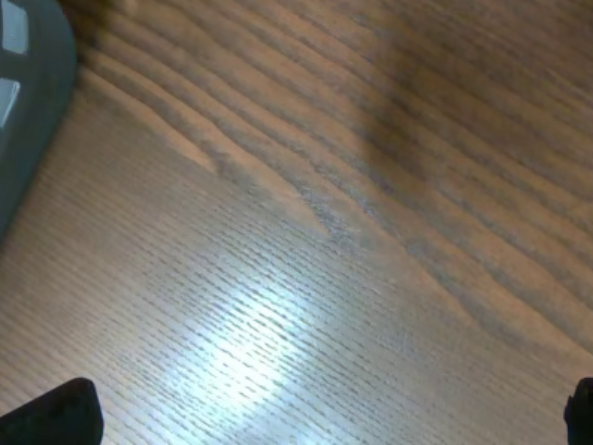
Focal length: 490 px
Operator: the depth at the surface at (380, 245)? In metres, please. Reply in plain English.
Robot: The distance from the camera to the surface at (380, 245) is 0.215 m.
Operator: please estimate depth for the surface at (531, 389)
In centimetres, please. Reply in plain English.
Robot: The camera is separated from the surface at (531, 389) by 20.7 cm.
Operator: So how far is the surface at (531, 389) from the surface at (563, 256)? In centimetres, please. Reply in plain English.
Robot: Measured point to point, the surface at (531, 389) and the surface at (563, 256) are 6.1 cm apart.
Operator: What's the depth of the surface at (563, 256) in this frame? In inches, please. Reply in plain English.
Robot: From the viewpoint of this photo, the surface at (563, 256) is 7.8 in away.
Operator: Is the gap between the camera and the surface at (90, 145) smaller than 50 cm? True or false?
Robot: True
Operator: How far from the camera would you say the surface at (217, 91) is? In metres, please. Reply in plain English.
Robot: The camera is separated from the surface at (217, 91) by 0.223 m.
